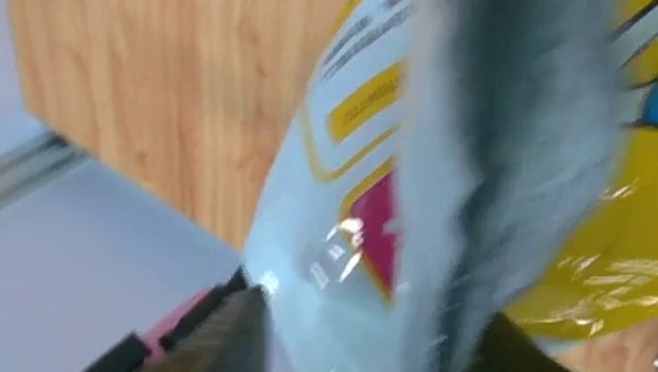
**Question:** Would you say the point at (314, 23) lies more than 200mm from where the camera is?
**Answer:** Yes.

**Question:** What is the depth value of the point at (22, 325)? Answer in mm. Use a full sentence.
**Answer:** Looking through the camera, the point at (22, 325) is about 619mm away.

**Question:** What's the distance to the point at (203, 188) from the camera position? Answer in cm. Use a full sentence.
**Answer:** In camera coordinates, the point at (203, 188) has a depth of 60.6cm.

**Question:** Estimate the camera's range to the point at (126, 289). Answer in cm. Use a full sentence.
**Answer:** The camera sees the point at (126, 289) at a depth of 65.7cm.

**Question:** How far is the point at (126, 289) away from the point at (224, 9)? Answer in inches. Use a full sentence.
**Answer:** The straight-line distance between the point at (126, 289) and the point at (224, 9) is 11.0in.

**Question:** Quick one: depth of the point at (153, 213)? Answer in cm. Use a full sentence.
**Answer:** Seen from the camera, the point at (153, 213) lies at a depth of 72.0cm.

